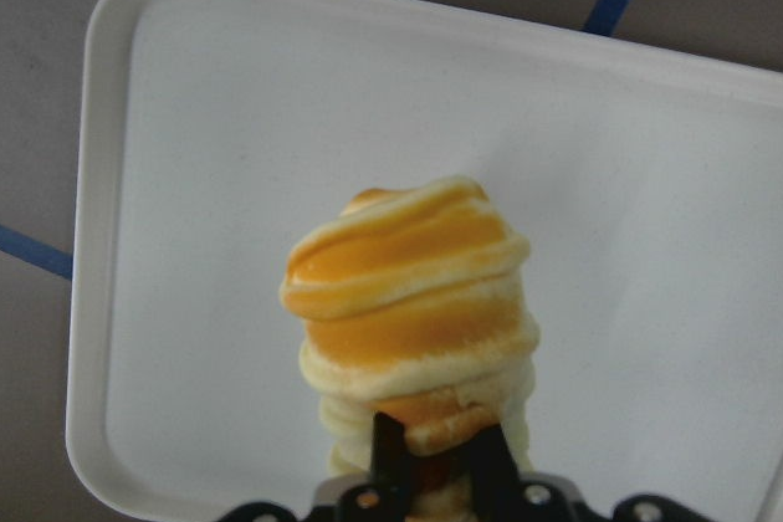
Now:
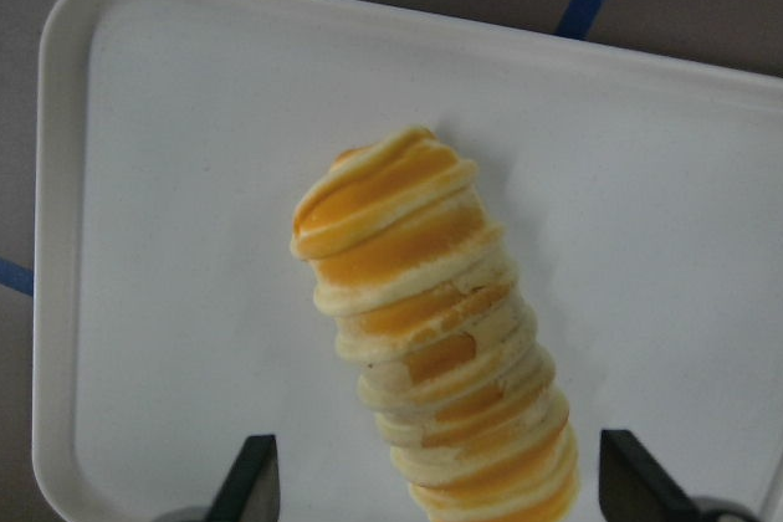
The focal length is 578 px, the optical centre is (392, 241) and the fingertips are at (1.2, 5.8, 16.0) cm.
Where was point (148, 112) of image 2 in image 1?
[187, 101]
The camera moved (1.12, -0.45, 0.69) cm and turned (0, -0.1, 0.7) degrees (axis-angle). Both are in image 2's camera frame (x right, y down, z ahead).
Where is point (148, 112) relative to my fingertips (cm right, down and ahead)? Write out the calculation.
Match in image 1: (187, 101)
Lens distortion: small
With the camera's turn undone = (187, 101) rotated by (0, 0.1, -0.7) degrees = (186, 104)
Disparity in x = 186 - 148 = 38 px
Pixels from centre = 186 - 392 = -206 px
Depth = (focal length * move right - pixels from centre * move ahead) / disparity = (578 * 1.12 - (-206) * 0.69) / 38 = (647.36 - (-142.14)) / 38 = 789.5 / 38 = 20.8 cm
Right of the camera = (x - centre x) * depth / focal length = (148 - 392) * 20.8 / 578 = -8.8 cm
Down from the camera = (y - centre y) * depth / focal length = (112 - 241) * 20.8 / 578 = -4.6 cm
Offset = (right, down, depth) - fingertips = (-8.8, -4.6, 20.8) - (1.2, 5.8, 16.0) = (-10.0, -10.4, 4.8) cm
Between the fingers? no
